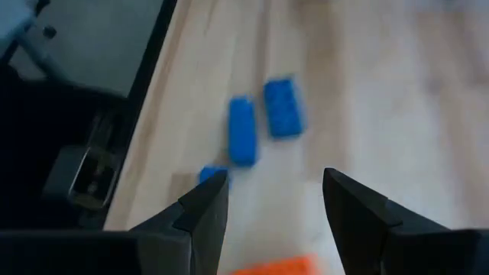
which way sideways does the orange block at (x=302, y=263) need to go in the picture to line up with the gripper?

left

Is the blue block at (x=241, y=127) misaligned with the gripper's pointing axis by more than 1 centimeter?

yes

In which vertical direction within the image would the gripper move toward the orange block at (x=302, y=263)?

down

